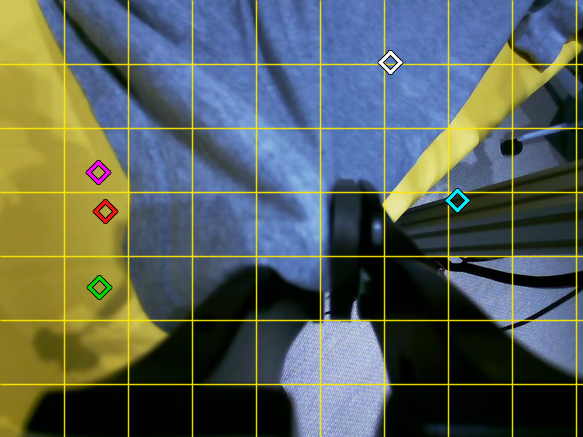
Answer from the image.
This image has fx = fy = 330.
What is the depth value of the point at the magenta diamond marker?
8.1 in
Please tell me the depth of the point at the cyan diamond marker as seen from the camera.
13.9 in
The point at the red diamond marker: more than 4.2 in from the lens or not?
yep
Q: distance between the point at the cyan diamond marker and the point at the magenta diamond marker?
13.1 in
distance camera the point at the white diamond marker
10.2 in
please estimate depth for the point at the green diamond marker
7.9 in
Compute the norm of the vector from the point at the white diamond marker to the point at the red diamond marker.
9.0 in
